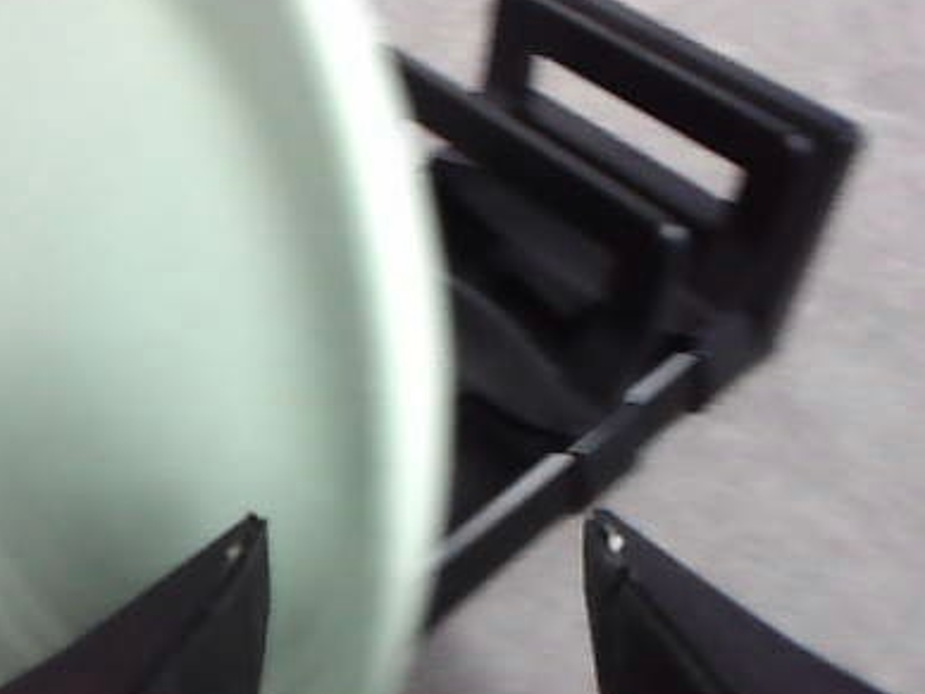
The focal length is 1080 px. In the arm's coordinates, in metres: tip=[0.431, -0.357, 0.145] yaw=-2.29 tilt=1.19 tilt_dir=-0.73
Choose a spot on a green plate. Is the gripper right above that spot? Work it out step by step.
Green plate: pixel (79, 234)
Going straight down, the gripper lands at: (427, 549)
Gap right in the image ≈ -0.059 m
Gap up in the image ≈ 0.066 m
Image right, in the arm's axes = (cos(yaw), sin(yaw)) = (cos(-2.29), sin(-2.29)) = (-0.659, -0.752)
Image up, in the arm's axes = (-sin(yaw), cos(yaw)) = (0.752, -0.659)
Move = gap right × image right + gap up × image up = -0.059 × (-0.659, -0.752) + 0.066 × (0.752, -0.659) = (0.089, 0.001) m
Goal = tip + move = (0.431, -0.357) + (0.089, 0.001) = (0.520, -0.356) m
Length of the move = √(0.089² + 0.001²) = 0.089 m
Lined up (within 0.02 m)? 0.089 ≥ 0.02, so no
